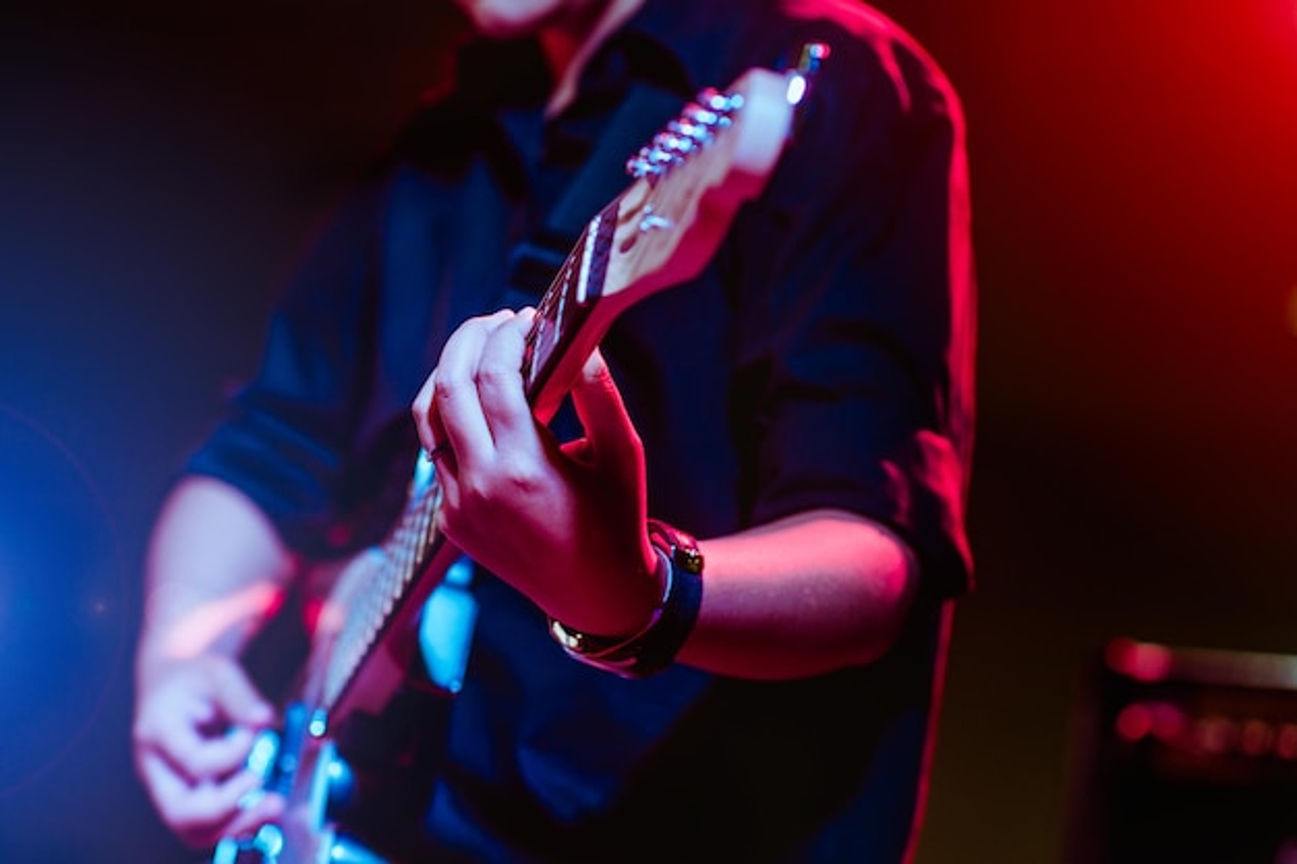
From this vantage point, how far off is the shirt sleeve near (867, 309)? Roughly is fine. ~129 centimeters
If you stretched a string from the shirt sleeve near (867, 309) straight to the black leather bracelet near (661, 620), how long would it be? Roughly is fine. ~31 centimeters
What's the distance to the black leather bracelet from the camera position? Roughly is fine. ~107 centimeters
